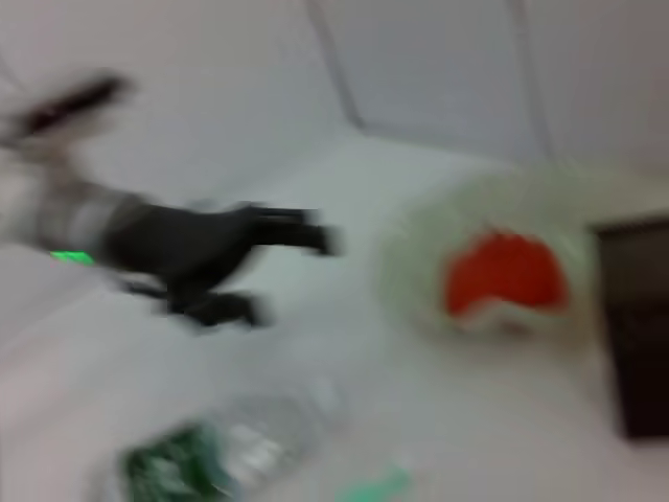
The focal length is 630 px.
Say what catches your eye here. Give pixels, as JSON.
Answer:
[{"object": "bottle", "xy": [209, 450]}]

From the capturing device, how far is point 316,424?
1.577 ft

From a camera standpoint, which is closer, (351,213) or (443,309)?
(443,309)

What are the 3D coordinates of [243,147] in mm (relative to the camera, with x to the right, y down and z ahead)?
(-143, -152, 917)

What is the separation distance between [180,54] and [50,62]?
156 millimetres

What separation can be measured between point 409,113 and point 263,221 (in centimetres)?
45.1

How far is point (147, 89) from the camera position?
0.830 meters

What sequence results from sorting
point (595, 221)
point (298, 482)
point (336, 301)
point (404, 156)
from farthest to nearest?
1. point (404, 156)
2. point (336, 301)
3. point (595, 221)
4. point (298, 482)

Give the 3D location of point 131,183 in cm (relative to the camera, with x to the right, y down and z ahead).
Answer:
(-28.4, -9.4, 86.0)

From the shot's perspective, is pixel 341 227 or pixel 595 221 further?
pixel 341 227

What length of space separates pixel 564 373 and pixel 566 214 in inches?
6.61

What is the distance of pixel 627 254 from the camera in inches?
13.39

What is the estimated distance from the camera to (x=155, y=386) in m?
0.614

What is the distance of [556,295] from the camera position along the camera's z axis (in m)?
0.444

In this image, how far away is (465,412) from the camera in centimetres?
43.3

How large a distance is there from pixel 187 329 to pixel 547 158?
42.5 cm

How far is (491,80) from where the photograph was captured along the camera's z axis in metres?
0.673

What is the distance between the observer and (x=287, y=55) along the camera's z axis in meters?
0.902
